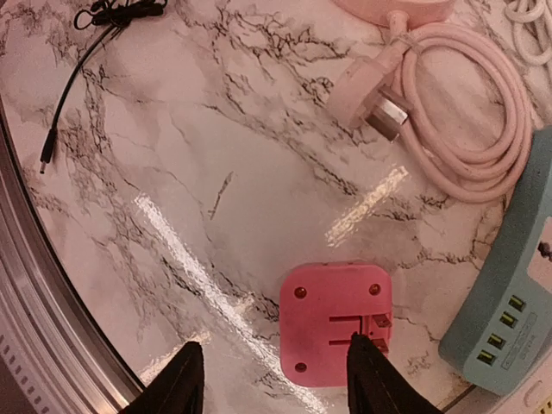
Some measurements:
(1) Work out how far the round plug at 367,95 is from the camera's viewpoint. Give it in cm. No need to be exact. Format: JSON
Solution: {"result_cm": 12}
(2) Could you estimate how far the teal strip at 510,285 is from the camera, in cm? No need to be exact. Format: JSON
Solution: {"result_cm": 11}
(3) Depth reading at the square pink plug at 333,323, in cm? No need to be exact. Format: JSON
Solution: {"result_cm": 13}
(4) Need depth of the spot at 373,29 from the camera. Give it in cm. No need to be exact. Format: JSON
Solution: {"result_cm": 16}
